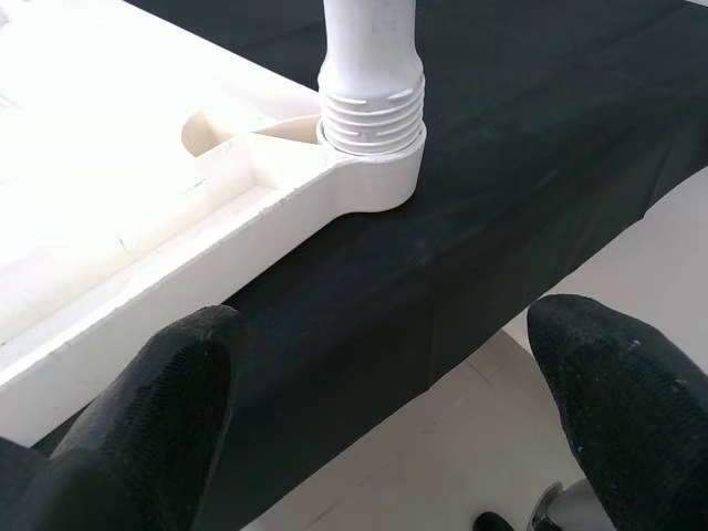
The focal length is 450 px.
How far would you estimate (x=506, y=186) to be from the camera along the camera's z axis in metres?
0.26

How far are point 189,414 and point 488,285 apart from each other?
205 mm

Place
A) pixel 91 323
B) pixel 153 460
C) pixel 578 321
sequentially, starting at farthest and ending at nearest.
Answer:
pixel 91 323 > pixel 578 321 > pixel 153 460

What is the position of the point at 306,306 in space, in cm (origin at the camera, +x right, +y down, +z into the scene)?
(-2.4, 1.9, 20.7)

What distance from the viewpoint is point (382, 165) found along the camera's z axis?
0.22 m

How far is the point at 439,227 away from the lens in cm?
24.0

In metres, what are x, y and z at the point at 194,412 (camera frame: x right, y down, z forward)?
(-0.027, 0.024, 0.072)

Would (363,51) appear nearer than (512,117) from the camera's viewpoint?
Yes

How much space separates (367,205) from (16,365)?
0.17 metres

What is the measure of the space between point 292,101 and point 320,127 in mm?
36

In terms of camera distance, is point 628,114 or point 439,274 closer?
point 439,274

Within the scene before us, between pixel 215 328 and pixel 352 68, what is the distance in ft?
0.49

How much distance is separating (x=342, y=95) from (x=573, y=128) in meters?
0.18

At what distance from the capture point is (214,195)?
22.8 centimetres

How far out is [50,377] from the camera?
0.15 metres

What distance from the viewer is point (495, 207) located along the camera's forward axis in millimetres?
252

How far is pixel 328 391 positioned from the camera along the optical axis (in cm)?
21.1

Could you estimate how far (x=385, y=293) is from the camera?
0.22 m

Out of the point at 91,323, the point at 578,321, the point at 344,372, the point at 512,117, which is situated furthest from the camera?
the point at 512,117

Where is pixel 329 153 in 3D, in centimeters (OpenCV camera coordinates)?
(-1.4, -5.4, 21.5)

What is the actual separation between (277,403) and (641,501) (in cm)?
15.0

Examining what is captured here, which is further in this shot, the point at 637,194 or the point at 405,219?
the point at 637,194

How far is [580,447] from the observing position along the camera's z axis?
80mm
